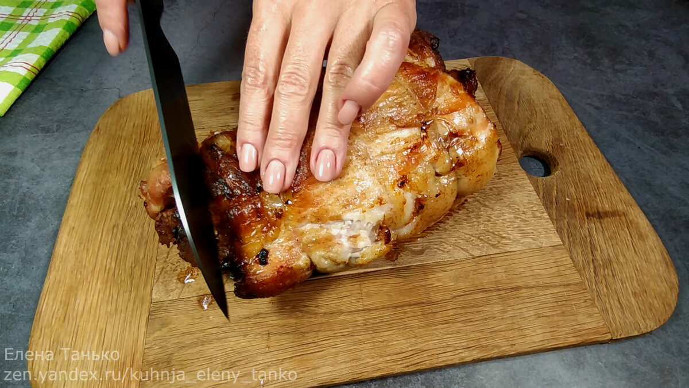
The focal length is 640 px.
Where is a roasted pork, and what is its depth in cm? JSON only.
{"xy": [366, 193], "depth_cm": 32.6}
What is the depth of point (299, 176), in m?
0.327
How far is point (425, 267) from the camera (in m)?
0.369
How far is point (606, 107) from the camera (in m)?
0.489
